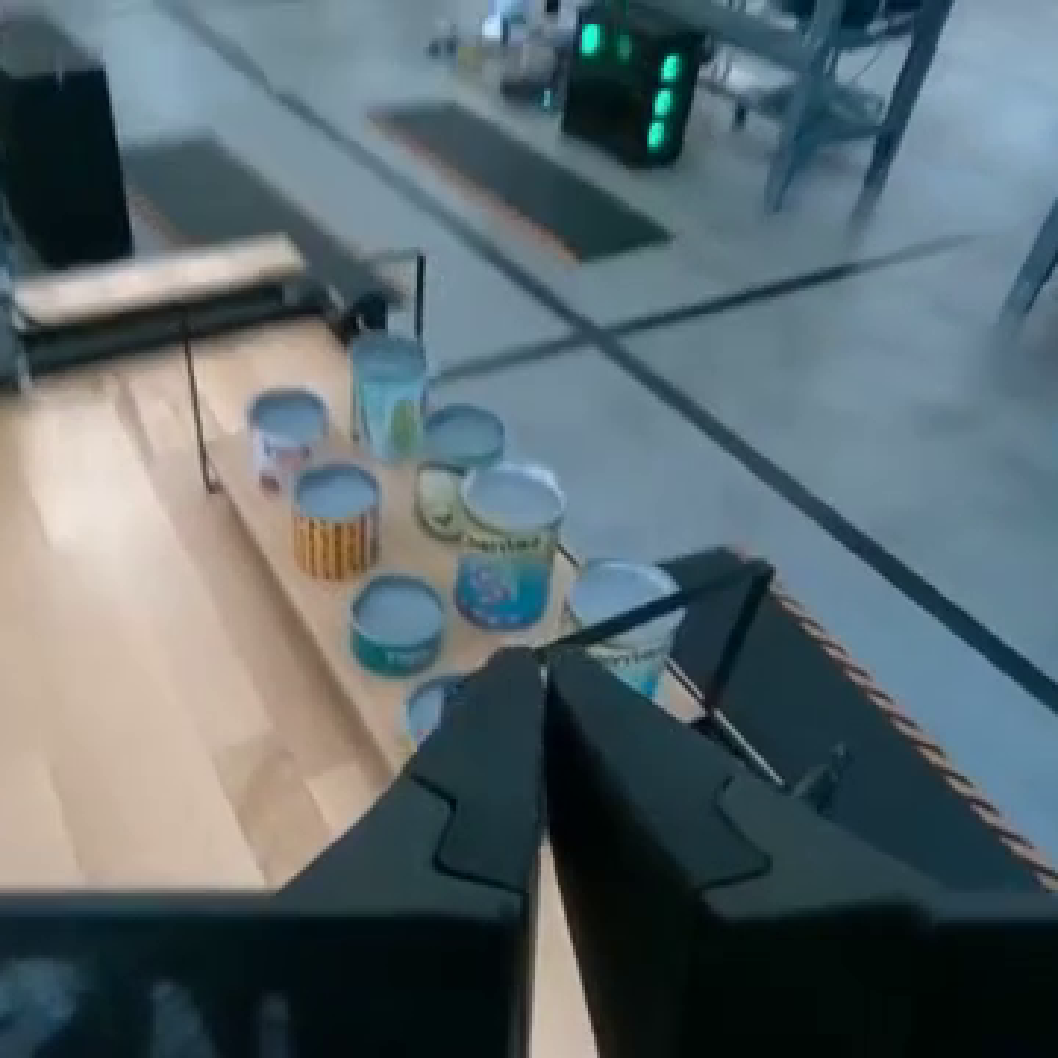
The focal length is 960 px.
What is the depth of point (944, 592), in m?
2.030
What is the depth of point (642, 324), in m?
2.822
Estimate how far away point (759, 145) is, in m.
3.984
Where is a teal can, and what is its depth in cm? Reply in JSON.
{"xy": [386, 354], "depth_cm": 76.2}
